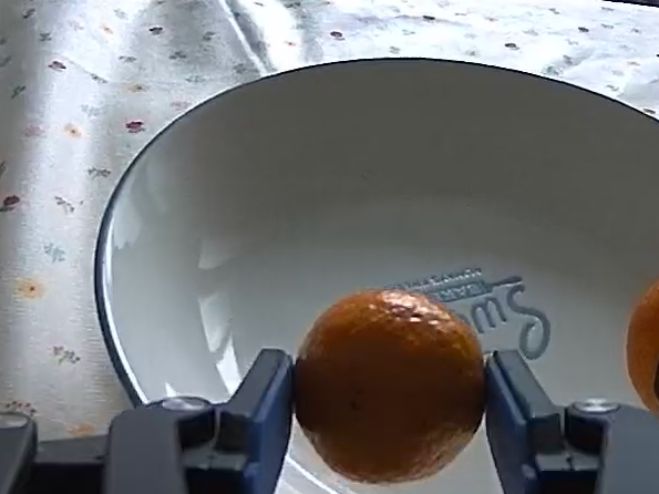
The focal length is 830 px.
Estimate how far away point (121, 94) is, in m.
0.319
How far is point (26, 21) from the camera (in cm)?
34.1
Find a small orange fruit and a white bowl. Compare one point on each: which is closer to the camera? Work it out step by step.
Small orange fruit: at (387, 381), depth ≈ 13.6 cm
White bowl: at (527, 201), depth ≈ 27.6 cm
Compare the depths: 13.6 < 27.6
Closer: small orange fruit
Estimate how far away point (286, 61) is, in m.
0.358
